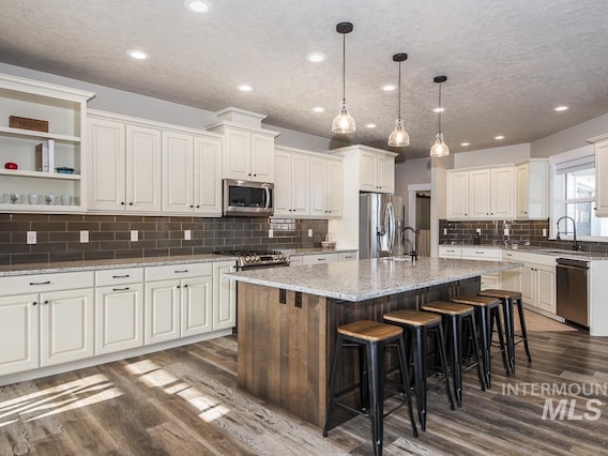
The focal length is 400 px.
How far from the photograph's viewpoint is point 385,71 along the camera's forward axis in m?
3.65

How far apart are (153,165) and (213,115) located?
1210 millimetres

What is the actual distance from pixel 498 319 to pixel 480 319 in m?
0.45

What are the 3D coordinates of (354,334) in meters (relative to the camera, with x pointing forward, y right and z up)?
(2.20, 0.28, -0.58)

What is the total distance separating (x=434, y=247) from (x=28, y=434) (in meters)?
6.88

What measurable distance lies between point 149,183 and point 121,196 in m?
0.31

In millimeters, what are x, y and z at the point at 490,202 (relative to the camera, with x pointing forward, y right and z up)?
(6875, 3214, 433)

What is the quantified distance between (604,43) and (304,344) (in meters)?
3.20

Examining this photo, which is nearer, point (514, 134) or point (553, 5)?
point (553, 5)

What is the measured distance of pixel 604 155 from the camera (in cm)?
465

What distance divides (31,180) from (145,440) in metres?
2.60

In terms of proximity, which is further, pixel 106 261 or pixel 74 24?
pixel 106 261

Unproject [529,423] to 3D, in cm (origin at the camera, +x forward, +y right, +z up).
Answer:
(247, 139, -120)

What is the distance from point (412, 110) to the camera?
4.89 meters

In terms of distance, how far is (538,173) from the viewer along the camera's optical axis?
6.16 m

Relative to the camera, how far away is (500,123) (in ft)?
18.0

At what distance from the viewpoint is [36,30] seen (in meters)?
2.95

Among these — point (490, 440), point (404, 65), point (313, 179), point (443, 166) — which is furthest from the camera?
point (443, 166)

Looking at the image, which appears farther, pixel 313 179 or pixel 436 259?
pixel 313 179

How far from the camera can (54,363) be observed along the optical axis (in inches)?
127

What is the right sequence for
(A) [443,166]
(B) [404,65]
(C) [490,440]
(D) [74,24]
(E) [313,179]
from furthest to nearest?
(A) [443,166] > (E) [313,179] > (B) [404,65] > (D) [74,24] > (C) [490,440]

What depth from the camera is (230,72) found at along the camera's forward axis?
3.71 metres

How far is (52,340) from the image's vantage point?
3208 millimetres
